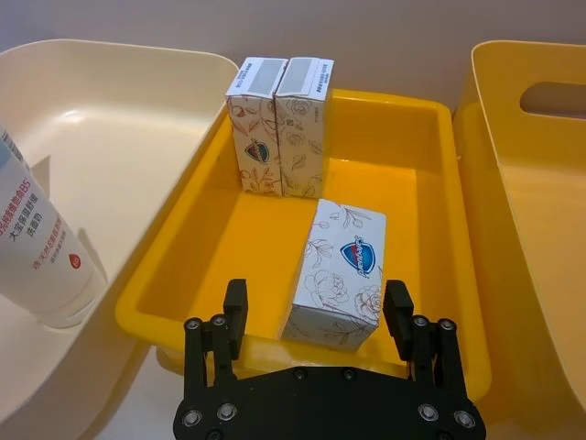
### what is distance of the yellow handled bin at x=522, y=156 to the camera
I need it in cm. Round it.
34

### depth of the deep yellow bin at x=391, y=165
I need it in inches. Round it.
14

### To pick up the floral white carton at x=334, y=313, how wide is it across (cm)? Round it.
3

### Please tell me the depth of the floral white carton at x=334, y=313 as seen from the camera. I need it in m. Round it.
0.14

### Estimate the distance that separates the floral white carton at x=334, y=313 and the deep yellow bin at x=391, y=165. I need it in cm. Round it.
24

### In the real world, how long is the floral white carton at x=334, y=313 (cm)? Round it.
7

